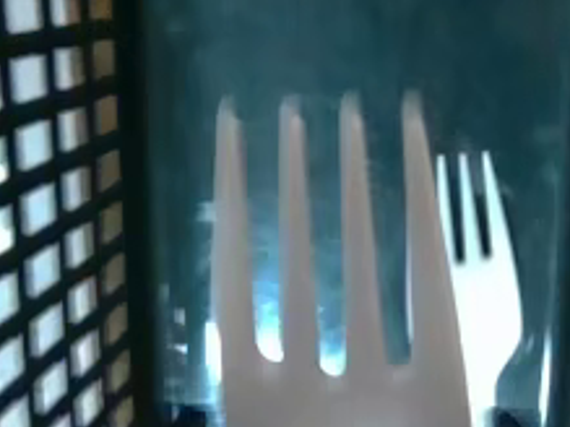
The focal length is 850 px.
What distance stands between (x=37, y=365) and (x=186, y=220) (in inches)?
2.38

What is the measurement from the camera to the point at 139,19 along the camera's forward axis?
200 millimetres

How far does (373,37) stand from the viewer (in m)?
0.194

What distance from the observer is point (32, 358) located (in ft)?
0.533

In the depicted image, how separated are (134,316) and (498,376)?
91mm

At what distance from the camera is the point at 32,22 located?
15.5cm

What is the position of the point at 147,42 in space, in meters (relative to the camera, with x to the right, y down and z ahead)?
(-0.033, -0.041, 0.202)

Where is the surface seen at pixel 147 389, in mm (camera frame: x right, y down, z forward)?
(-35, 44, 221)

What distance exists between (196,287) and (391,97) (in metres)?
0.070

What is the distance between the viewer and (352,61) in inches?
7.74

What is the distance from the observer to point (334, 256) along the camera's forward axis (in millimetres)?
209

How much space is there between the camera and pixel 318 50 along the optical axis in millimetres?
197

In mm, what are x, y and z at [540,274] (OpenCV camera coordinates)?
(62, 15, 203)

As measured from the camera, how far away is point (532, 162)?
195mm

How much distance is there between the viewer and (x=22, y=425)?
161 millimetres
